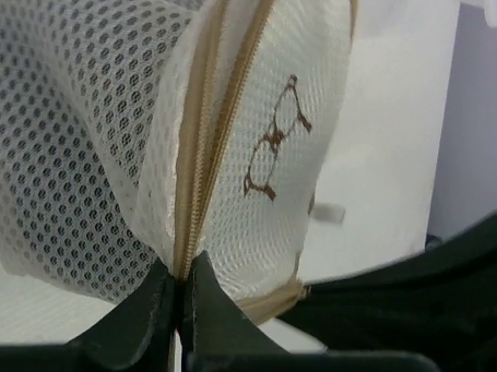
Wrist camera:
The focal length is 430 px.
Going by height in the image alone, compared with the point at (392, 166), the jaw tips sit lower.
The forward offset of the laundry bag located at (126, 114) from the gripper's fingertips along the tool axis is 2.5 cm.
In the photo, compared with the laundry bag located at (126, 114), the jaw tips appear lower.
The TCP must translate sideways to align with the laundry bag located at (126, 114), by 1.9 cm to the left.
